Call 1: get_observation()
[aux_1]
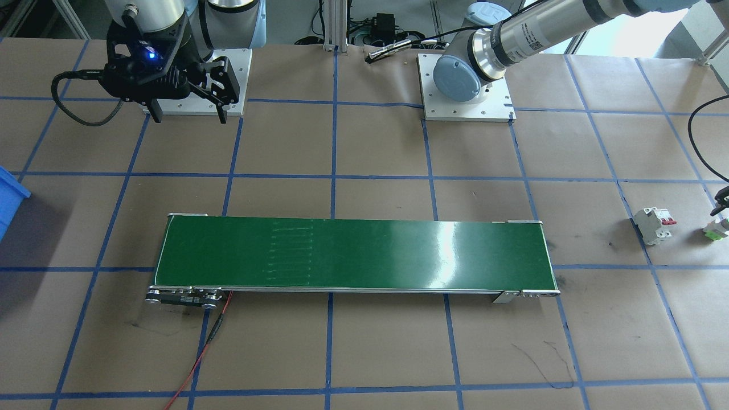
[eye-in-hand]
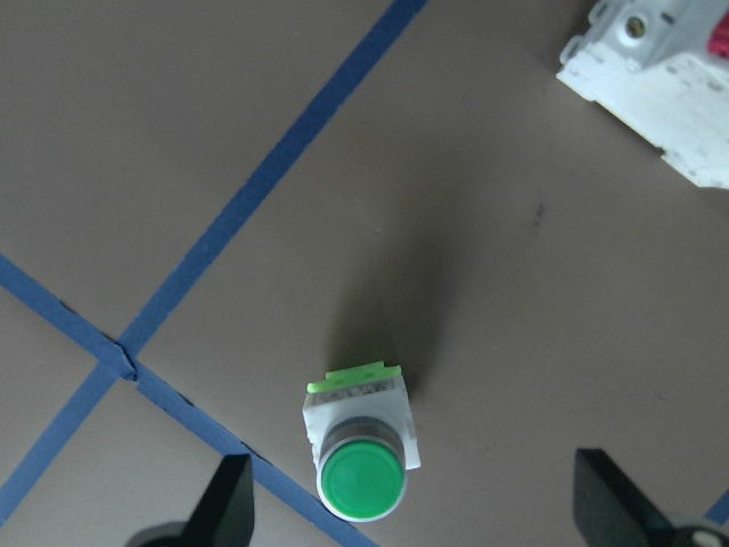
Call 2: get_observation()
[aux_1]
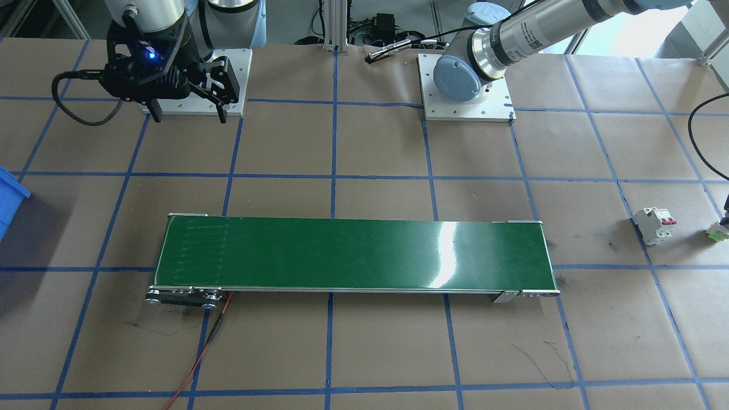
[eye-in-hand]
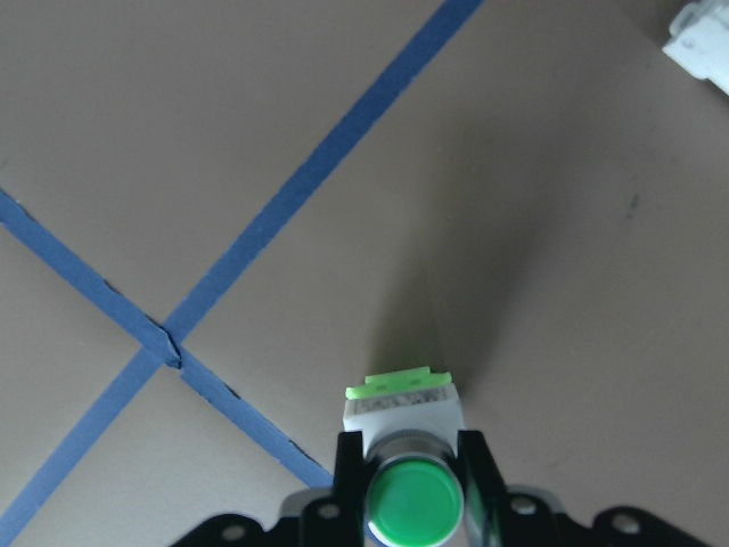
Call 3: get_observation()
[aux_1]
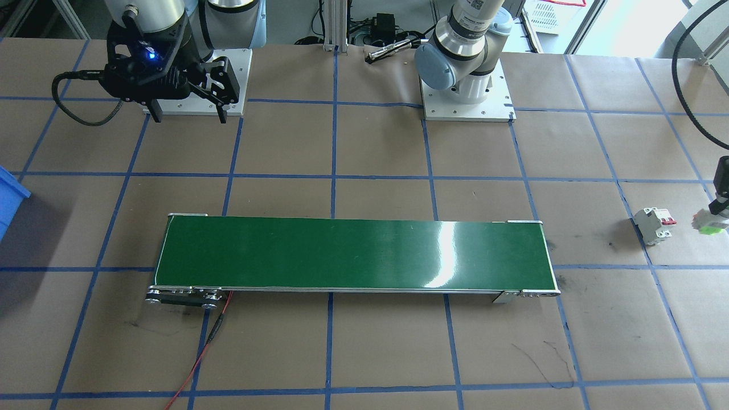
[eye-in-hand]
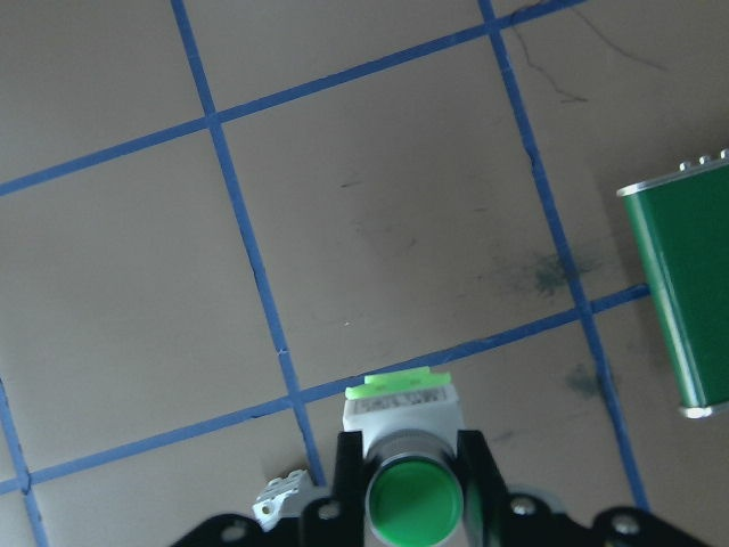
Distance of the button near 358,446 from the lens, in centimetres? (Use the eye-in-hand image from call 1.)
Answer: Roughly 15.8 centimetres
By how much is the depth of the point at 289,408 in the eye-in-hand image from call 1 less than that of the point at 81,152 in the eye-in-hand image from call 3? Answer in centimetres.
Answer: 22.5 centimetres
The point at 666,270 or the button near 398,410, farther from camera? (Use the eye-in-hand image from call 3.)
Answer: The point at 666,270
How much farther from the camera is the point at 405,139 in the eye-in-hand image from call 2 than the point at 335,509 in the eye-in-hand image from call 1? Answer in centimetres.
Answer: 2.6 centimetres
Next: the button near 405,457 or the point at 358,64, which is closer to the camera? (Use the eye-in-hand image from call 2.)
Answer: The button near 405,457
